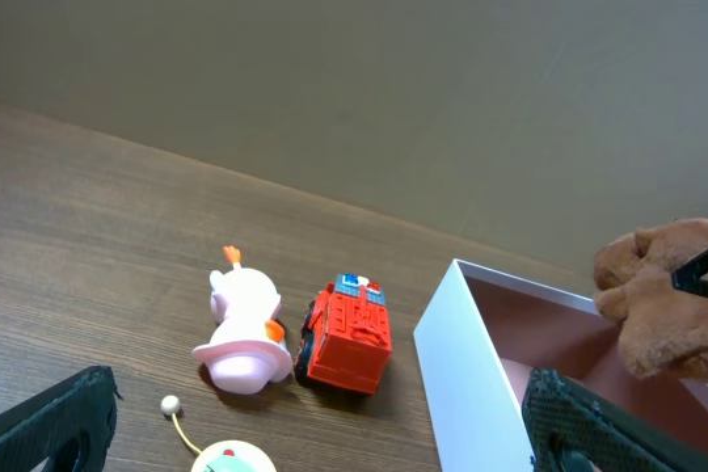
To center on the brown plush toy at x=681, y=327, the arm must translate right.
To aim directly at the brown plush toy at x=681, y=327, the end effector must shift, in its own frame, down.
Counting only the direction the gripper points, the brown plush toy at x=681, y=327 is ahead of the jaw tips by 0.148m.
